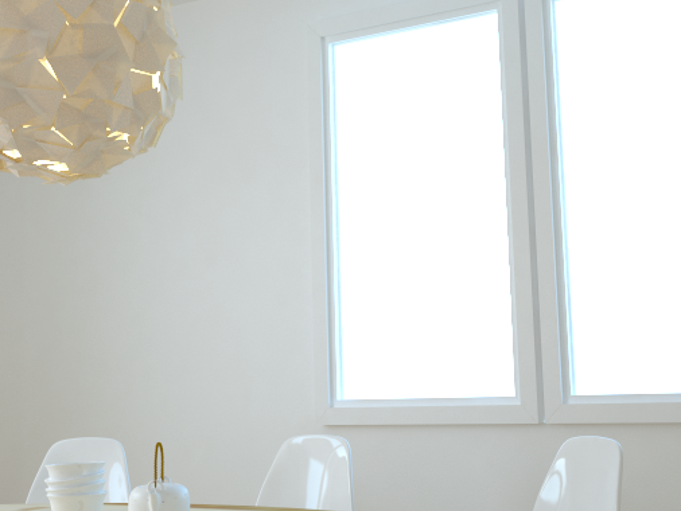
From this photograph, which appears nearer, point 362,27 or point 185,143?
point 362,27

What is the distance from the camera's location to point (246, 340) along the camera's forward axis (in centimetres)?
484

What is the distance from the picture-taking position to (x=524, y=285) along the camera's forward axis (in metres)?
4.12

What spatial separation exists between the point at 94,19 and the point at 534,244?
6.28 feet

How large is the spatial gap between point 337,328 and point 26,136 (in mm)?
1961

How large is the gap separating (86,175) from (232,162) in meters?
1.91

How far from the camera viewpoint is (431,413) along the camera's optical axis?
14.1 ft

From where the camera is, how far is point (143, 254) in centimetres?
519

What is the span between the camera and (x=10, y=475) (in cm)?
555

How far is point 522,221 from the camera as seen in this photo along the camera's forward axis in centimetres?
414

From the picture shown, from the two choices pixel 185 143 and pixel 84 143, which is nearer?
pixel 84 143

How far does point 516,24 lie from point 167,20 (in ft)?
5.18

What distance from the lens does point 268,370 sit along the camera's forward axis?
4771 mm

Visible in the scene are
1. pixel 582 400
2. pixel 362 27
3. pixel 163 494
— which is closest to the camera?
pixel 163 494

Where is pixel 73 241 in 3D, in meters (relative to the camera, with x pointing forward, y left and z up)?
(5.44, 1.20, 0.07)

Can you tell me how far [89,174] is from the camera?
307 cm

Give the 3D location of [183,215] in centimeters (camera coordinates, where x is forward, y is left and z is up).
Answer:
(508, 66, 17)

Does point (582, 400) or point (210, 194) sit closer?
point (582, 400)

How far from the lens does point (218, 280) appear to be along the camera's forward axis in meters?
4.95

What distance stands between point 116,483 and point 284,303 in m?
1.02

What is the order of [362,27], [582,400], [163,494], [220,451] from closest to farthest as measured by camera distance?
1. [163,494]
2. [582,400]
3. [362,27]
4. [220,451]

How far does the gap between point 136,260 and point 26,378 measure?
0.84m

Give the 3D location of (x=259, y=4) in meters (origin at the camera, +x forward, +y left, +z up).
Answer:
(4.93, 0.34, 1.04)
